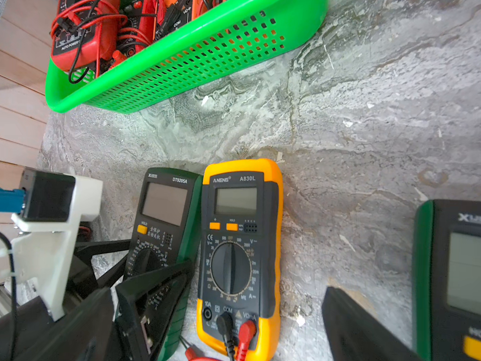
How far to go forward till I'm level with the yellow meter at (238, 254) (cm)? Approximately 7.2 cm.
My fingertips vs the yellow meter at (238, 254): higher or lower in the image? Lower.
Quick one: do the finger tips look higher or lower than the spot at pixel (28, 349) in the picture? Higher.
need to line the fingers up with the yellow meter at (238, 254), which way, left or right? Right.
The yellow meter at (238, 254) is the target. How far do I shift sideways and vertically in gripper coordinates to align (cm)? Right 1.4 cm; down 4.6 cm.
